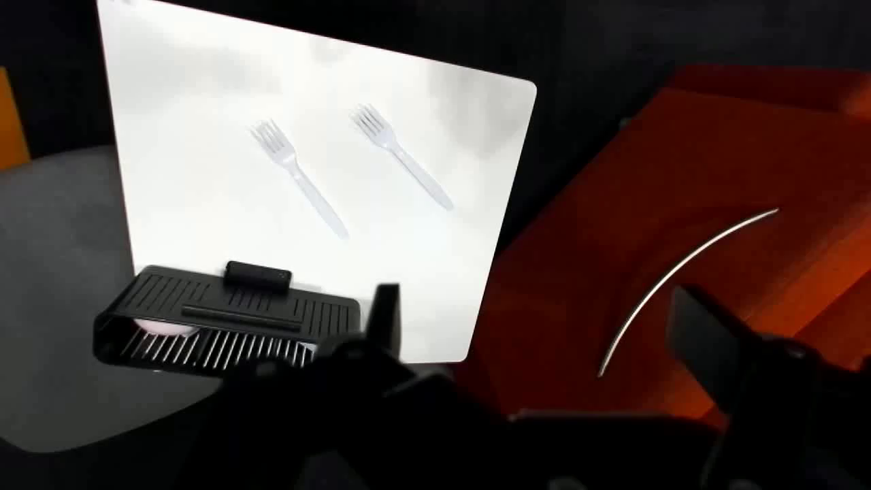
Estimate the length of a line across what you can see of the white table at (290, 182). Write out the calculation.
True size ≈ 44.4 cm
Endpoints: (117, 145), (500, 228)
Size in the image = √((500 − 117)² + (228 − 145)²) = 392 px
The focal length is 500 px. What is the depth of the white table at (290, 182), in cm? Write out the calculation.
Distance from the camera = focal length × true size / size in the image = 500 × 44.4 / 392 = 56.6 cm
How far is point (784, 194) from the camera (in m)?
0.693
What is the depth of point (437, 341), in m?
0.697
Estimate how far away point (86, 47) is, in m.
1.079
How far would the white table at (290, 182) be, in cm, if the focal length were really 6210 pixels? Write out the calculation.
Distance from the camera = focal length × true size / size in the image = 6210 × 44.4 / 392 = 703.4 cm
